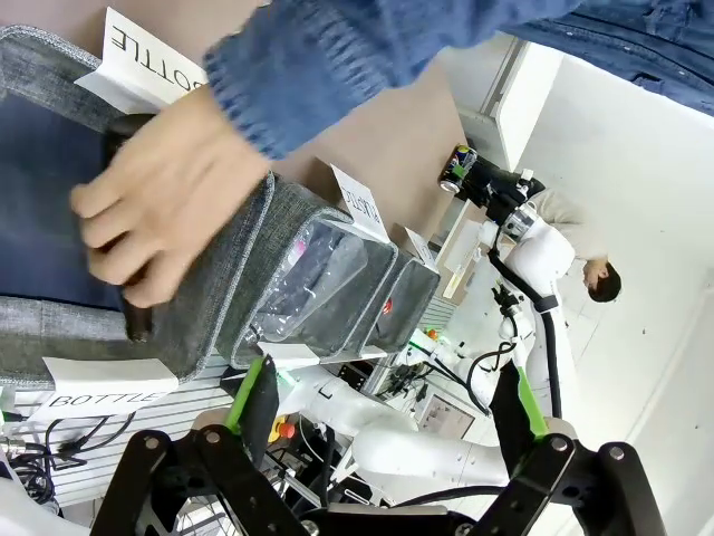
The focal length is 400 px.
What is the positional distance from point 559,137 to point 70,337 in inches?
137.63

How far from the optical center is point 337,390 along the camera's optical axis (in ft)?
3.09

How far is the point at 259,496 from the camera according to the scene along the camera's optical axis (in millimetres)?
75

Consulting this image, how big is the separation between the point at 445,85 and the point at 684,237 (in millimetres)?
3278

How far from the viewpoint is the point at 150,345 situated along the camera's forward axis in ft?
1.24

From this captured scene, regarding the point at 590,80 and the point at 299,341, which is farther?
the point at 590,80

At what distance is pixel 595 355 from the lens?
2979 millimetres

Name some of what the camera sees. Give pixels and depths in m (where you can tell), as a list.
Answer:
- dark can (456, 168): 0.927 m
- red can (387, 307)

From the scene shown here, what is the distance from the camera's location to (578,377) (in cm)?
301.4

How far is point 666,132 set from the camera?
226.5cm

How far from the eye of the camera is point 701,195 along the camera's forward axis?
2.34 metres

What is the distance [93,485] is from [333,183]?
2.494 ft

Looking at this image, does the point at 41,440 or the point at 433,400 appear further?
the point at 433,400

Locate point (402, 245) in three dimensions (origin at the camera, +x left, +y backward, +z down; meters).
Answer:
(-0.103, -0.938, -0.068)

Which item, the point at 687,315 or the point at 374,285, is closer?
the point at 374,285

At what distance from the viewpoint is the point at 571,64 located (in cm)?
247.1

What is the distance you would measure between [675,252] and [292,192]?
3.59m

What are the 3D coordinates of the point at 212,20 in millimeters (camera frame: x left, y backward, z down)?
(135, -306, -234)
